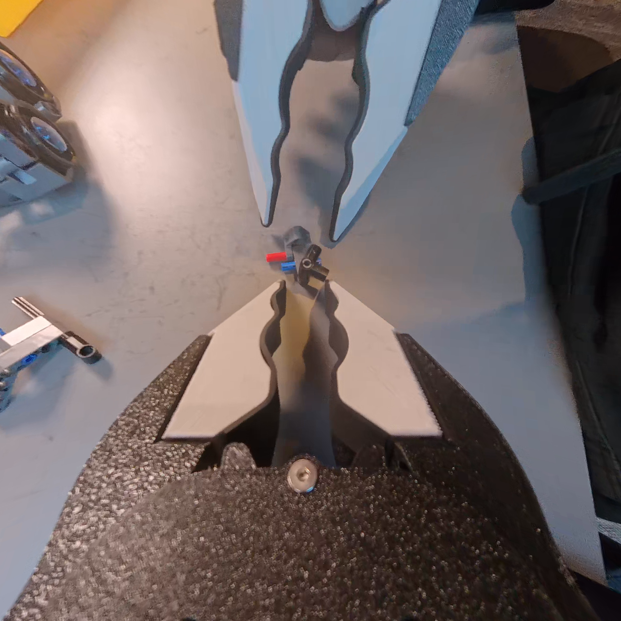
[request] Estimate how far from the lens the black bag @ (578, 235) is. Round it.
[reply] 0.15 metres
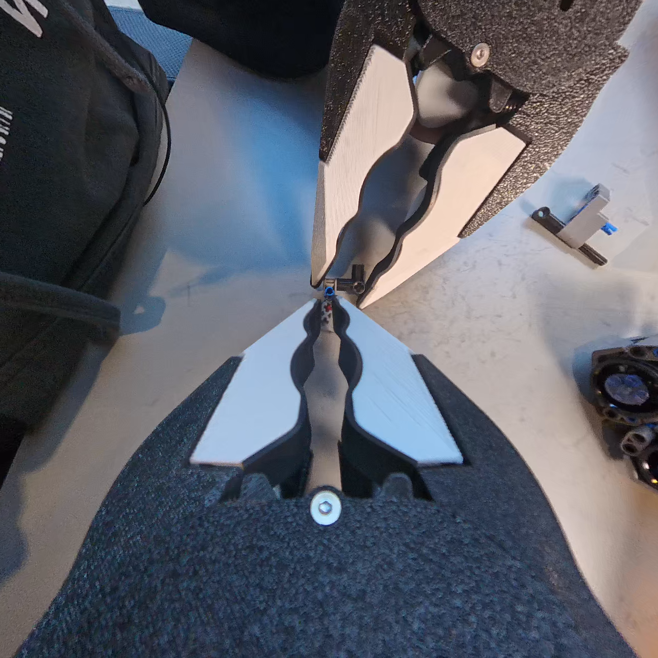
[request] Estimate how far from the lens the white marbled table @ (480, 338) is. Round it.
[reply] 0.17 metres
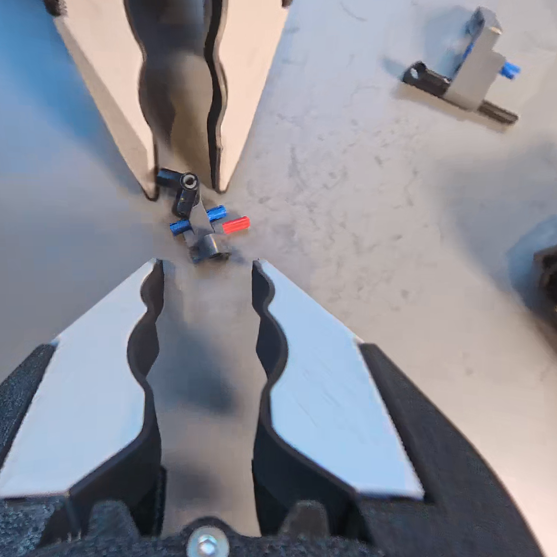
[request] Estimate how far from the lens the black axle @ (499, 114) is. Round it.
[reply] 0.20 metres
